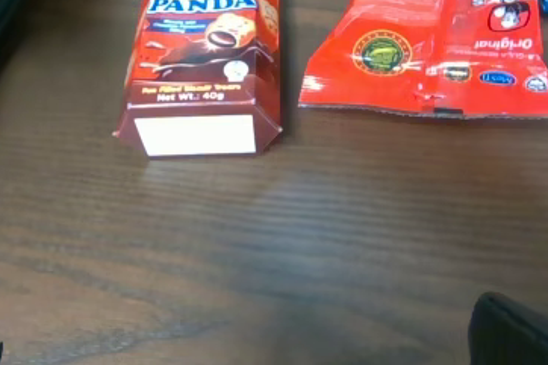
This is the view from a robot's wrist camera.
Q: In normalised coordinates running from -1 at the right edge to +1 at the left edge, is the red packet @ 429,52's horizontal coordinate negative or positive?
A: Negative
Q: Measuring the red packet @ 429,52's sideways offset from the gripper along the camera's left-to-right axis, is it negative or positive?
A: Positive
